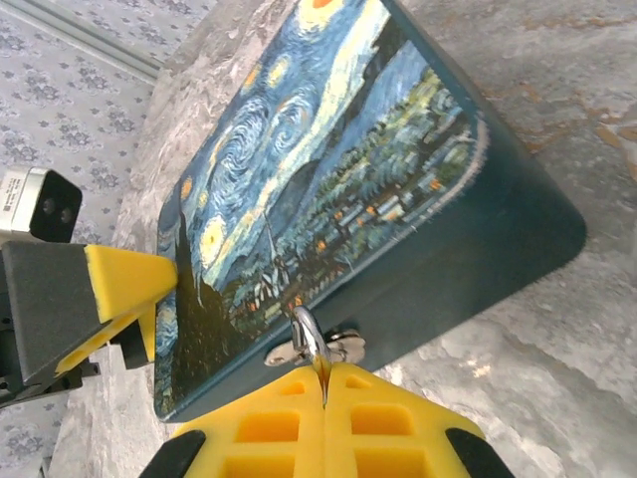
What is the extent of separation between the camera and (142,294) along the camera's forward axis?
173 millimetres

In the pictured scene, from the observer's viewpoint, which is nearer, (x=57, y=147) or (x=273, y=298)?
(x=273, y=298)

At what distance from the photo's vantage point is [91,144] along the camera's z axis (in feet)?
2.34

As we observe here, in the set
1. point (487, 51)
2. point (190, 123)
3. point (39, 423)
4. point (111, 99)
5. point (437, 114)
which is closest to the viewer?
point (437, 114)

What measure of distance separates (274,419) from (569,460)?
0.328 ft

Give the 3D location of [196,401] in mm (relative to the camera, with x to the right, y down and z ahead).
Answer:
(-47, 62, 148)

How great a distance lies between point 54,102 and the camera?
679 millimetres

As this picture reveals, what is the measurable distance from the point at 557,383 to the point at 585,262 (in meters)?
0.04

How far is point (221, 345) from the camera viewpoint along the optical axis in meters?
0.14

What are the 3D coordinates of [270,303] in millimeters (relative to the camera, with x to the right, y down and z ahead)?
(-16, 20, 123)

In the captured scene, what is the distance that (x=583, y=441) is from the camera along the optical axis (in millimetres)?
114

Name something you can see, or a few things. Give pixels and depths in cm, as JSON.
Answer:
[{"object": "box lid", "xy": [328, 169], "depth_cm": 11.7}]

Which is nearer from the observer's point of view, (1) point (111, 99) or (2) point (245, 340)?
(2) point (245, 340)

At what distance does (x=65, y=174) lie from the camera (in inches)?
26.92

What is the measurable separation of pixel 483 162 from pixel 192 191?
15.7cm

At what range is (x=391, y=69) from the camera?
0.350ft

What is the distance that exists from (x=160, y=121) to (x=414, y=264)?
61.7 centimetres

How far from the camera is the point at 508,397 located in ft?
0.44
